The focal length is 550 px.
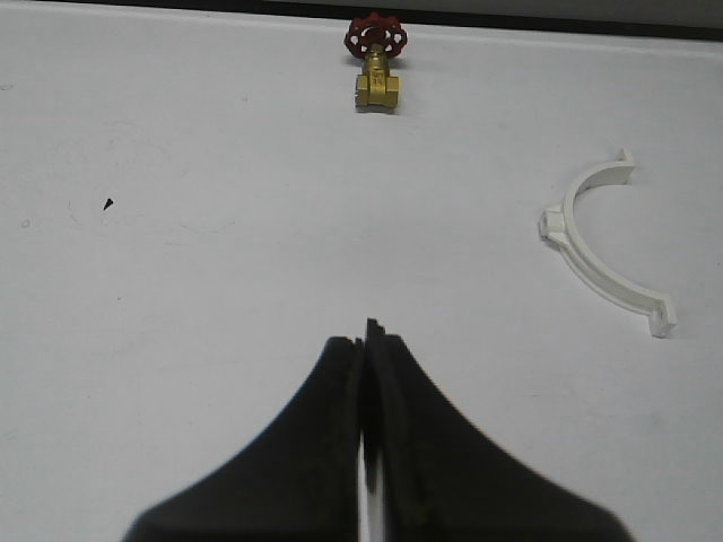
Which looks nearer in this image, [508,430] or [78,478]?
[78,478]

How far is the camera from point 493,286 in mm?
368

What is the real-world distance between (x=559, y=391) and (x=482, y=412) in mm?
50

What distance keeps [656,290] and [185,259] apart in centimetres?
31.4

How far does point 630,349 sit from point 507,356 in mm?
80

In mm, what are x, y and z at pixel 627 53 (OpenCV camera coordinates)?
(250, -181, 526)

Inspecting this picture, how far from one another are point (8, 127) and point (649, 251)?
1.555ft

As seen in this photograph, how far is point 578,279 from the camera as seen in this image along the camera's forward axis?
0.377 metres

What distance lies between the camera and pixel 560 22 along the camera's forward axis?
0.544 metres

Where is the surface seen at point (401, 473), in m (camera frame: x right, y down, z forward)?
(0.005, 0.029, 0.072)

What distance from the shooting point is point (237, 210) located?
0.386m

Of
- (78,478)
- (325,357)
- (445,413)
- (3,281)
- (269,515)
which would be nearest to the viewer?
(269,515)

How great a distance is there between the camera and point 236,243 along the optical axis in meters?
0.370

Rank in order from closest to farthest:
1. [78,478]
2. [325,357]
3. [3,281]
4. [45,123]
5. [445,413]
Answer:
[445,413] < [325,357] < [78,478] < [3,281] < [45,123]

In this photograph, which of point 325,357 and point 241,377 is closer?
point 325,357

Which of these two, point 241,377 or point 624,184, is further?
point 624,184

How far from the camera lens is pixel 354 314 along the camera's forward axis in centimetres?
34.8

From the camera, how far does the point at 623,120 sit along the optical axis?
47.2cm

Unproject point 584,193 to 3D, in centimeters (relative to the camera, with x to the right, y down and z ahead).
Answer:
(16.9, -4.0, 42.4)

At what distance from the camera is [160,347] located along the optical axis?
32.5cm

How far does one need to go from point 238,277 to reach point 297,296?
40 mm

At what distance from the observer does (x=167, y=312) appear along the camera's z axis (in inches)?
13.29

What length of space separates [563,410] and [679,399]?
7.4 cm
